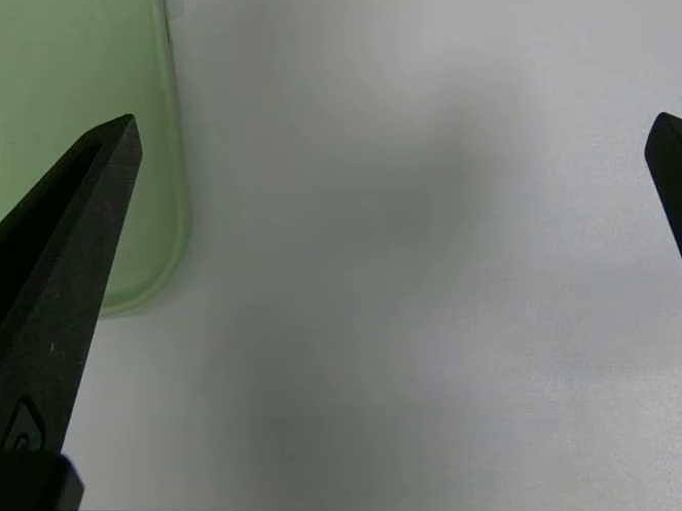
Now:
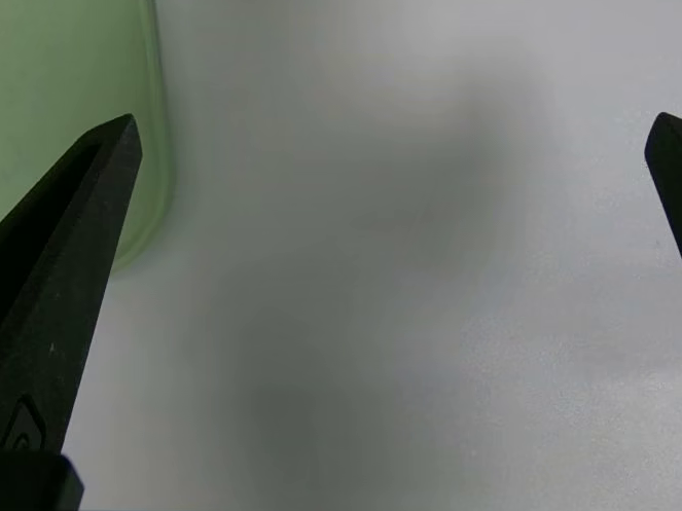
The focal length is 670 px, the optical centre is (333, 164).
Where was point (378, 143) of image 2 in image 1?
[380, 176]
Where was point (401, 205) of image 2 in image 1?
[404, 232]
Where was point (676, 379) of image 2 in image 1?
[663, 388]
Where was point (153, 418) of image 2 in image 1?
[176, 440]
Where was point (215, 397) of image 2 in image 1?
[234, 418]
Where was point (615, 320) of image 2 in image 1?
[605, 334]
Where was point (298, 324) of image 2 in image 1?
[311, 346]
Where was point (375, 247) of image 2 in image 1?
[381, 272]
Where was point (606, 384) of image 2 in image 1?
[599, 393]
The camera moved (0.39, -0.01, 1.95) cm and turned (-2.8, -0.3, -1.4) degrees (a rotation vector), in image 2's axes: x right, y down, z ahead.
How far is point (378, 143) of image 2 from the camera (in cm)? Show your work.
Match in image 1: (380, 176)
Lens distortion: small
Corrected for the turn = (380, 176) rotated by (2.8, 0.3, 1.4) degrees = (384, 144)
Disparity in x = 384 - 378 = 6 px, too small to triangulate
Depth: about 22.6 cm
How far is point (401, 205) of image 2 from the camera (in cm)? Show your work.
Match in image 1: (404, 232)
Lens distortion: small
Corrected for the turn = (404, 232) rotated by (2.8, 0.3, 1.4) degrees = (406, 201)
Disparity in x = 406 - 401 = 5 px, too small to triangulate
Depth: about 22.3 cm
